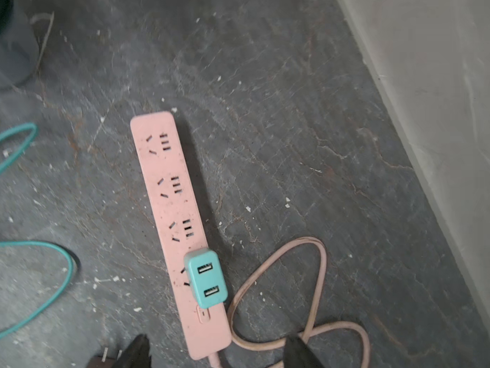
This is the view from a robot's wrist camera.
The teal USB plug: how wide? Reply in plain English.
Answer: The teal USB plug measures 2.7 centimeters across.
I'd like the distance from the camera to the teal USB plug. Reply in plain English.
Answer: The teal USB plug lies at roughly 19.2 centimeters from the camera.
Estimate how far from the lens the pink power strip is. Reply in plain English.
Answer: The distance between the lens and the pink power strip is 23.6 centimeters.
